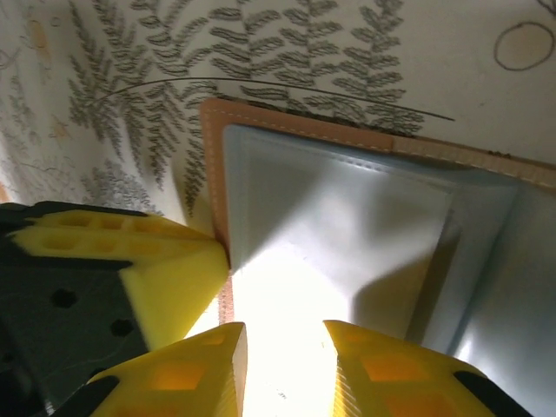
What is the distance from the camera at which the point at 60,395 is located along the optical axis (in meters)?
0.098

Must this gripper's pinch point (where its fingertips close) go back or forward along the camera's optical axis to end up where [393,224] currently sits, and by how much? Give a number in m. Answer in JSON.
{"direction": "back", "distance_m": 0.018}

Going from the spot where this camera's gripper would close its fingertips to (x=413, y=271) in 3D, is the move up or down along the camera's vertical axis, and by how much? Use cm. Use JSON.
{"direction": "up", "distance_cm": 2.1}

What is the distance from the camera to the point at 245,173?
100 millimetres

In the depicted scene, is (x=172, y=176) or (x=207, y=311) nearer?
(x=172, y=176)

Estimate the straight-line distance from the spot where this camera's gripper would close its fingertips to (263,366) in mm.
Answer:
51

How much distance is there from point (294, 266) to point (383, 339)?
0.034 meters

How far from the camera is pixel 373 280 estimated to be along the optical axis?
0.084 m

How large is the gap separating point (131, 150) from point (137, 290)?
7.0 cm

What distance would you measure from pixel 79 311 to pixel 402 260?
0.281 feet

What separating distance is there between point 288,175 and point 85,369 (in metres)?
0.082

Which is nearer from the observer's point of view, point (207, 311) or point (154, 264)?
point (154, 264)

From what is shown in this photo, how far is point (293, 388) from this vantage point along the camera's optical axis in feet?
0.421

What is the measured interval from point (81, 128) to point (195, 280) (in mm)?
101

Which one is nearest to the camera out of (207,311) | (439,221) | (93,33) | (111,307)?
(439,221)

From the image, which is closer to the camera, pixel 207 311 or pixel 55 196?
pixel 207 311

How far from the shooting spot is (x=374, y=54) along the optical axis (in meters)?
0.073

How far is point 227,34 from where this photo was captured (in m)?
0.093

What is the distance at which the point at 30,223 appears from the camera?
0.109 m

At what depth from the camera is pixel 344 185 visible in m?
0.079

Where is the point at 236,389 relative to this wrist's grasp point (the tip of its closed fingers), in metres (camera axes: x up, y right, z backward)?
(-0.006, -0.011, 0.017)

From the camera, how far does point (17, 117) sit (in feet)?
0.644

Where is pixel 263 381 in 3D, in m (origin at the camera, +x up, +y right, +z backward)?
(-0.073, -0.007, -0.141)

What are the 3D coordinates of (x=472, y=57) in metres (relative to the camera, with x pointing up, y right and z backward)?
(0.029, 0.036, -0.064)

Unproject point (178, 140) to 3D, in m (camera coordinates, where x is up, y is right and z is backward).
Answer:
(0.024, -0.037, -0.122)

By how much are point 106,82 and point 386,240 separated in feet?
0.402

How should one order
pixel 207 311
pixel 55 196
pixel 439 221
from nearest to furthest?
pixel 439 221
pixel 207 311
pixel 55 196
